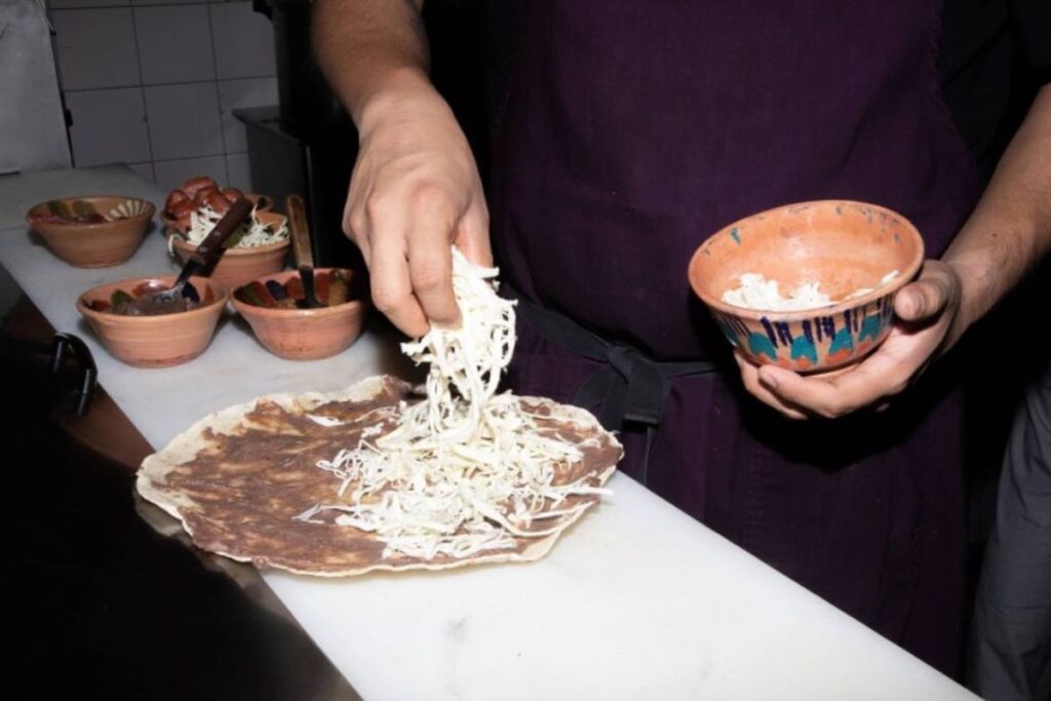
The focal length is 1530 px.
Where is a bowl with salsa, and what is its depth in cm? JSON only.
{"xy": [152, 320], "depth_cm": 128.0}
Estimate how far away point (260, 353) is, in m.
1.365
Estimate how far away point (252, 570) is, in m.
1.028
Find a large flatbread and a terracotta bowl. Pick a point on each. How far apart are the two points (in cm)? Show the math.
Large flatbread: pixel (283, 481), depth ≈ 111.8 cm
Terracotta bowl: pixel (809, 259), depth ≈ 112.3 cm
Gap across the image ≈ 41.9 cm
Depth gap = 112.3 - 111.8 = 0.5 cm
Distance = √(gap across the image² + depth gap²) = √(41.9² + 0.5²) = 41.9 cm
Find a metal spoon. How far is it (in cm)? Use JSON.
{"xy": [302, 250], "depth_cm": 134.5}
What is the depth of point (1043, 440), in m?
1.517
